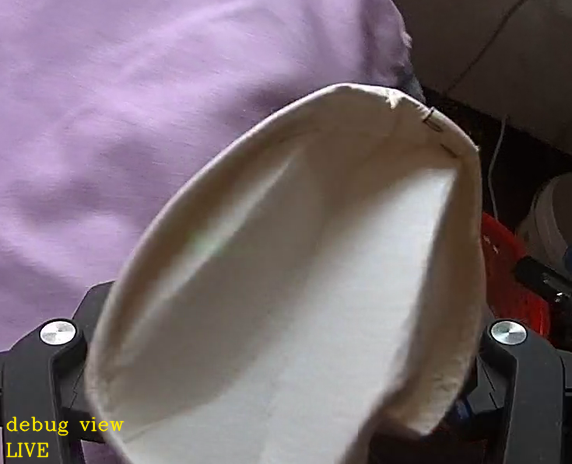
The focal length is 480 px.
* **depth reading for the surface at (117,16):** 19.8 cm
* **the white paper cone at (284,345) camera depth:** 8.3 cm
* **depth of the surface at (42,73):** 18.0 cm
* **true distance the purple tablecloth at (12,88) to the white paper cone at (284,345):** 16.5 cm
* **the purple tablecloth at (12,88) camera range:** 17.3 cm
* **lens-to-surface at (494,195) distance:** 114.9 cm
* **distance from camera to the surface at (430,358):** 8.6 cm
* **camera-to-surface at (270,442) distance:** 7.3 cm
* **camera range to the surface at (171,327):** 8.1 cm
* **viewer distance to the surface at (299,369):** 8.0 cm
